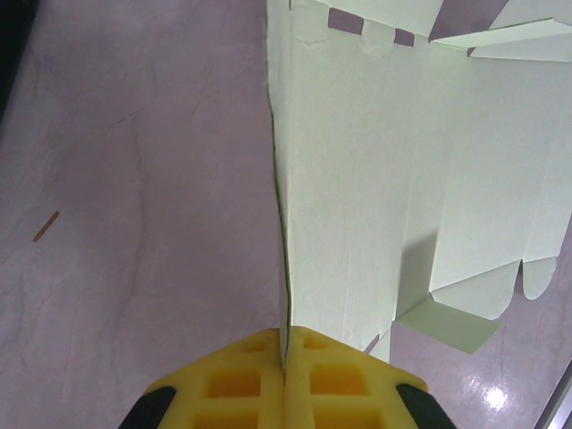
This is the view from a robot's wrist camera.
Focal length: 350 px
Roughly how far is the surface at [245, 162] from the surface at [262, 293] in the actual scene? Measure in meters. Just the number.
0.121
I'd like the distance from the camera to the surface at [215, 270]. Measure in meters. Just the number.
0.322
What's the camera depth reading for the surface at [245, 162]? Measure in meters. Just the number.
0.325
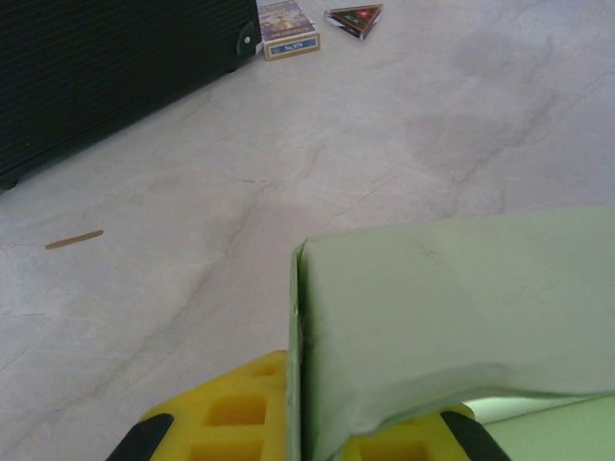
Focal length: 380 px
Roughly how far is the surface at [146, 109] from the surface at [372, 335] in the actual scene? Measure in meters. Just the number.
0.331
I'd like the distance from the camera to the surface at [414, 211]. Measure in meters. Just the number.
0.262
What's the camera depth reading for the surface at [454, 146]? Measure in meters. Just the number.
0.298
